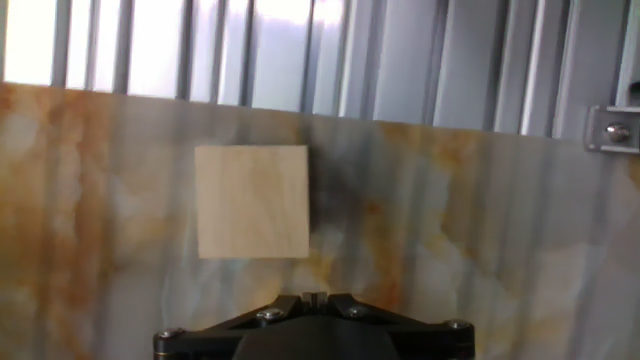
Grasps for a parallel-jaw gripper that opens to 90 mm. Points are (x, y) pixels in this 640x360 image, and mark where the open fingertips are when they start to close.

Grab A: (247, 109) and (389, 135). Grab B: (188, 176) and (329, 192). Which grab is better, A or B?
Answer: B

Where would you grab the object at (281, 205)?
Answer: [[189, 198], [328, 198]]

